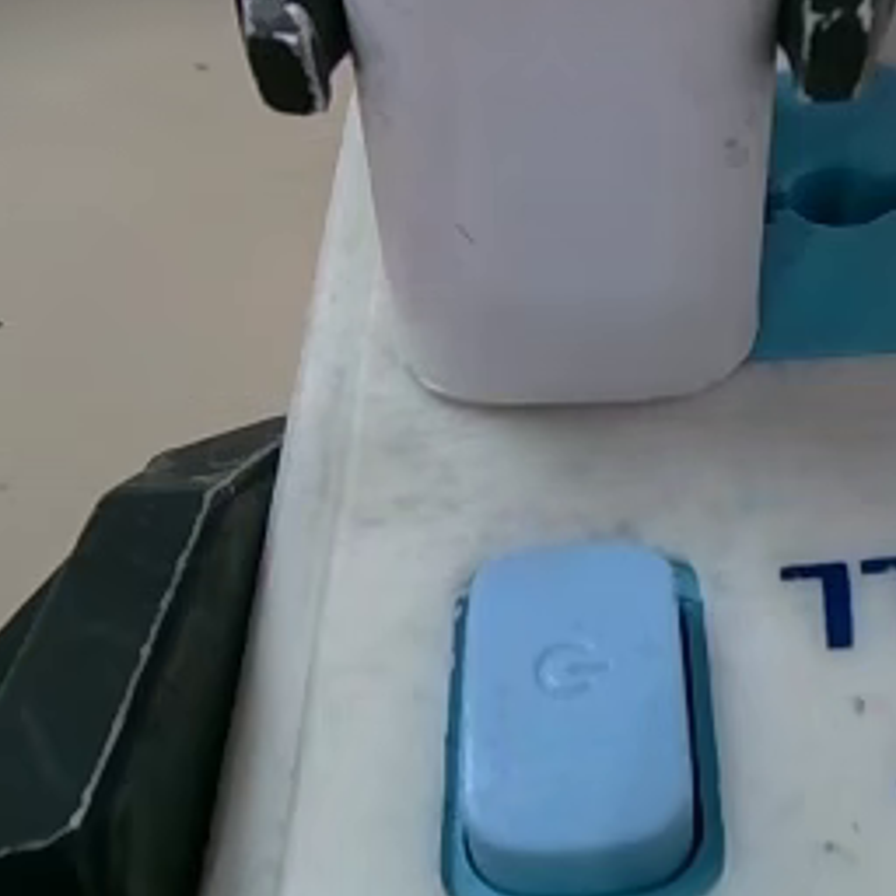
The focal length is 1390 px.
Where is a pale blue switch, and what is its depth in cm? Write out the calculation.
Position in the image: (579, 806)
Edges: (460, 730), (687, 714)
Size in pixels = √((687 − 460)² + (730 − 714)²) = 228 px
Real size ≈ 1.1 cm
Distance = focal length × real size ÷ size in pixels = 1390 × 1.1 ÷ 228 = 6.7 cm
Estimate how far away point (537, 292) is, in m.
0.081
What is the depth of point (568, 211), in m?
0.078
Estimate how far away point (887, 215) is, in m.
0.095
